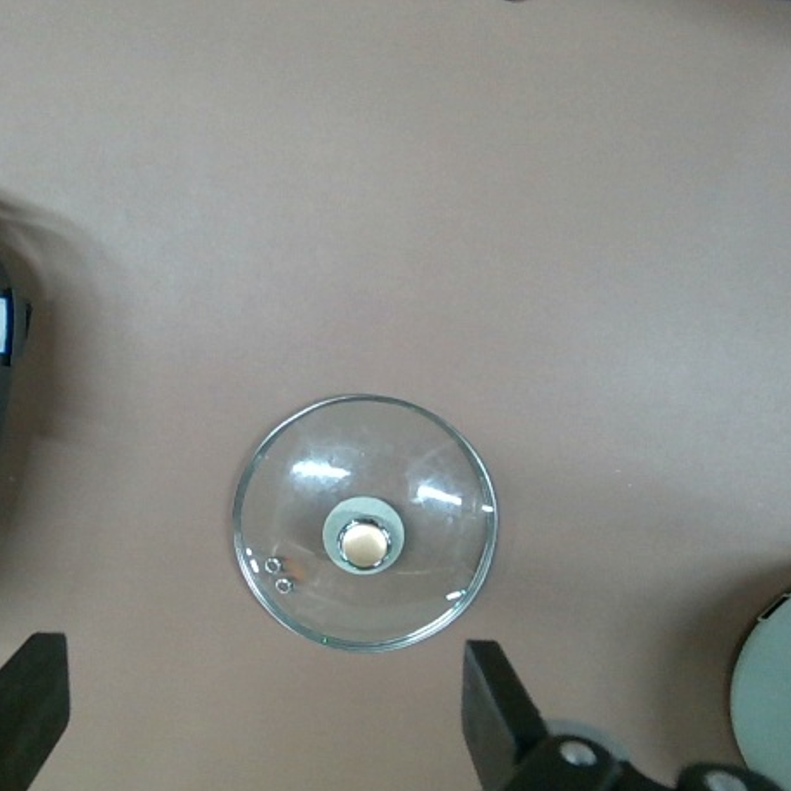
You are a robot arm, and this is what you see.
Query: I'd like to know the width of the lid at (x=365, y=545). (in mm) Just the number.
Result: 241
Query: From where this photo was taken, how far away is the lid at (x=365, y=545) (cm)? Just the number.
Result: 56.2
